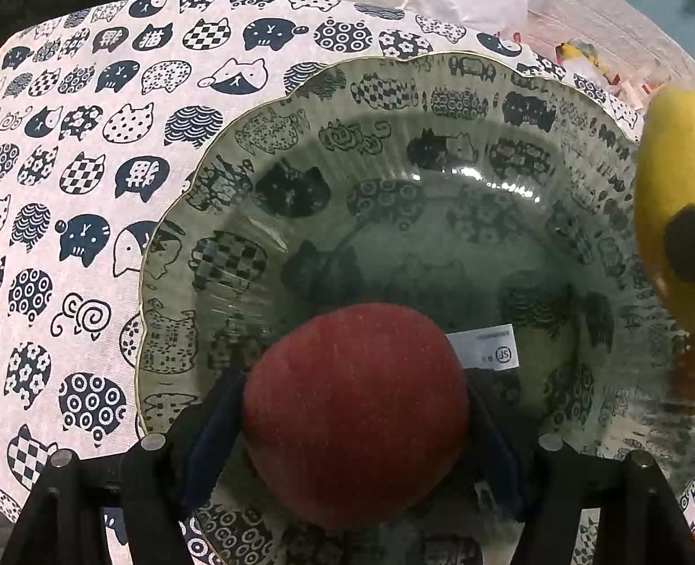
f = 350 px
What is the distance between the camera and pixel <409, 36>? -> 0.209 meters.
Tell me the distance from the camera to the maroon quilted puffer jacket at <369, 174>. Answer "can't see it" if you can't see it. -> can't see it
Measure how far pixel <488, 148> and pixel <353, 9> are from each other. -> 0.153 meters.
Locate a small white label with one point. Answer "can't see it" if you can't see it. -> <489, 348>
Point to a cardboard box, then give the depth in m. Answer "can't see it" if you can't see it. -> can't see it
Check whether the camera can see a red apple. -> Yes.
